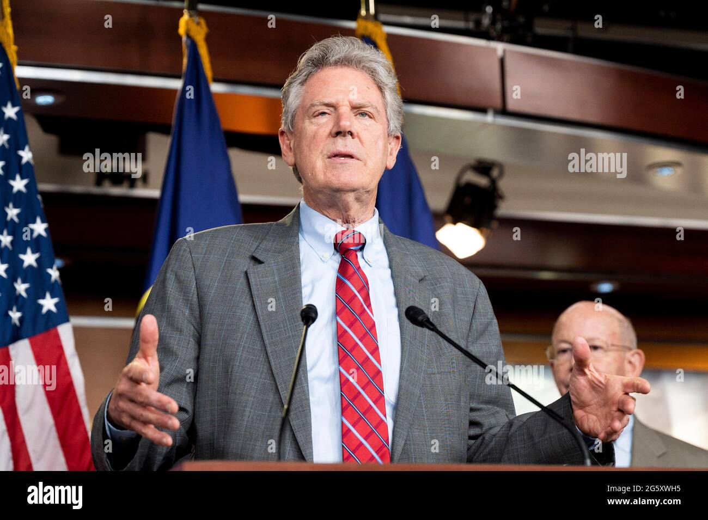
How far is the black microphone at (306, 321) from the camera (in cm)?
159.9
